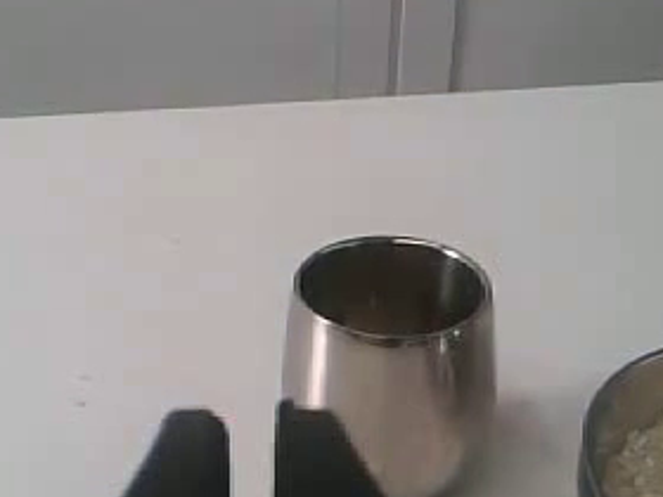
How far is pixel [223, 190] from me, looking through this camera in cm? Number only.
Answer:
65.4
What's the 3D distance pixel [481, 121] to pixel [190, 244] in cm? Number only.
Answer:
24.3
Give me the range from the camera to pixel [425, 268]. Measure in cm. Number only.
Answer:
44.0
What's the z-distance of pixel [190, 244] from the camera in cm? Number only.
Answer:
59.5
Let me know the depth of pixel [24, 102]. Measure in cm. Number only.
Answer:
103.5
